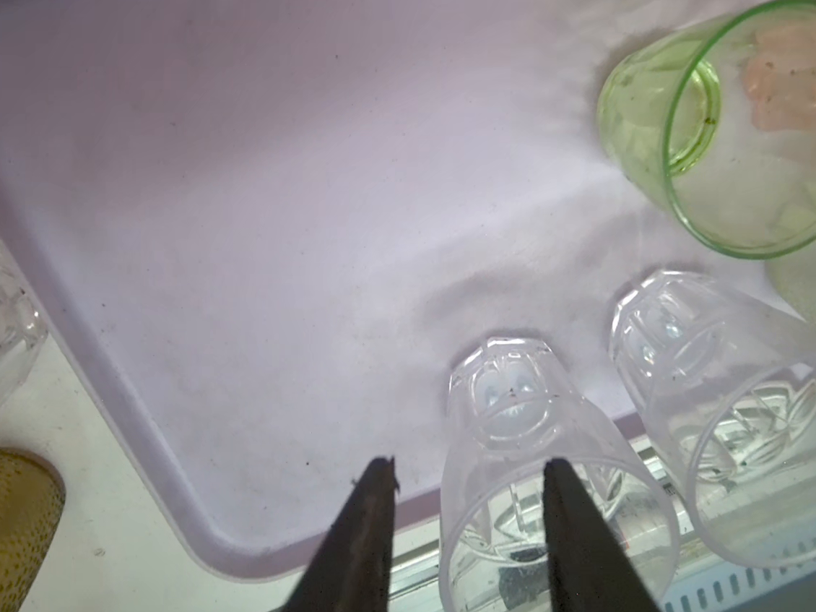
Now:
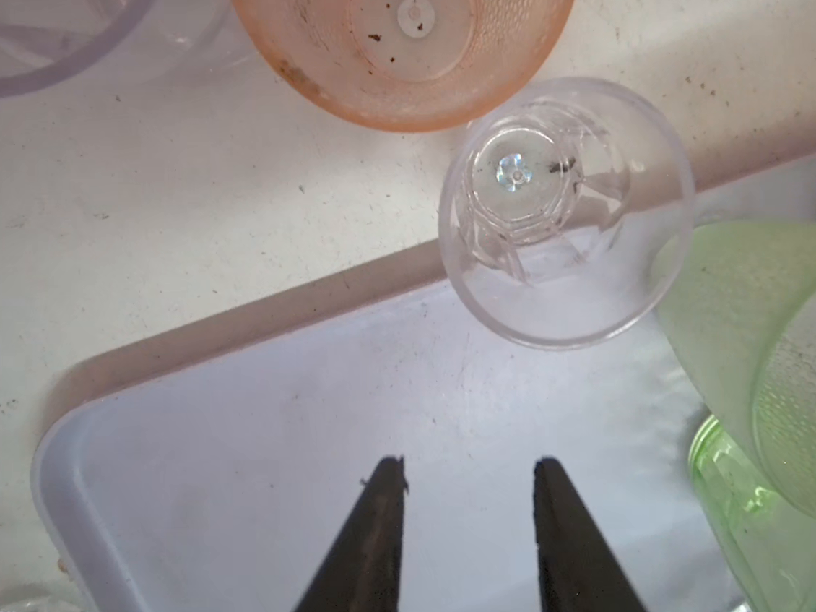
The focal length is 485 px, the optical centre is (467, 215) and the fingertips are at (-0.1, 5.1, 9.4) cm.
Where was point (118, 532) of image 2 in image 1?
[19, 173]
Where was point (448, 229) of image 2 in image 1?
out of view
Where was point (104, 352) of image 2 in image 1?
out of view
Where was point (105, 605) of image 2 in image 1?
[15, 250]
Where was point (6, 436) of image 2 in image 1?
out of view
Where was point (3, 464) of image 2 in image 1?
out of view
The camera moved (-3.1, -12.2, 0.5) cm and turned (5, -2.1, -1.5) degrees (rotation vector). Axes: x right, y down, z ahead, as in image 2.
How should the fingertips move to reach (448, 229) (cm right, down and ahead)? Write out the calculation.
Same point in image 1: out of view, so can't triangulate
Depth ≈ 12.1 cm
Right of the camera = (x - centre x) * depth / focal length = (448 - 467) * 12.1 / 485 = -0.5 cm
Down from the camera = (y - centre y) * depth / focal length = (229 - 215) * 12.1 / 485 = 0.3 cm
Offset = (right, down, depth) - fingertips = (-0.5, 0.3, 12.1) - (-0.1, 5.1, 9.4) = (-0.4, -4.8, 2.7) cm
Between the fingers? no
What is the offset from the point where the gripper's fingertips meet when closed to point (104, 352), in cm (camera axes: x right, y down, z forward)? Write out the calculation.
Same point in image 1: out of view, so can't triangulate
Depth ≈ 18.3 cm
Right of the camera ≈ -13.8 cm
Down from the camera ≈ 4.9 cm
Offset = (right, down, depth) - fingertips = (-13.8, 4.9, 18.3) - (-0.1, 5.1, 9.4) = (-13.7, -0.2, 8.9) cm
Between the fingers? no
